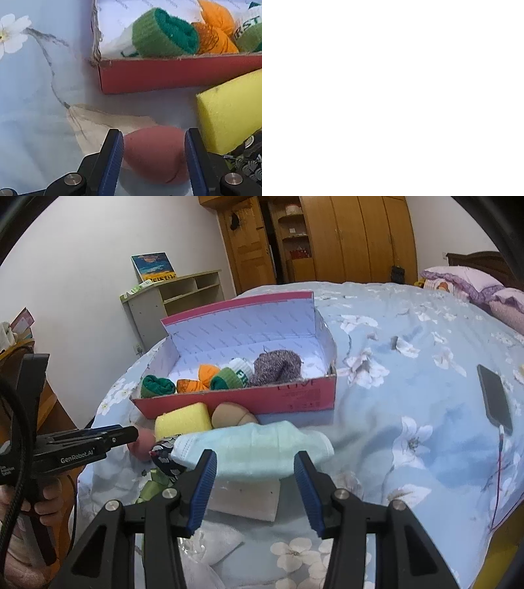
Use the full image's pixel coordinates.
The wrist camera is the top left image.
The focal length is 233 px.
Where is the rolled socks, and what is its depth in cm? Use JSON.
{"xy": [167, 34], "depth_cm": 14.2}
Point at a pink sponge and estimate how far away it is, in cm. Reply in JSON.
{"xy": [154, 154], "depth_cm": 12.9}
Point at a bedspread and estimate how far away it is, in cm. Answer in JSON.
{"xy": [5, 109], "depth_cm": 15.2}
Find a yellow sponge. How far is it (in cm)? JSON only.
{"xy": [239, 109], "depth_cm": 15.1}
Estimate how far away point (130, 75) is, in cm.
16.0
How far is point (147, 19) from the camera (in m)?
0.143
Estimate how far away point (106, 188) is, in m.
0.080
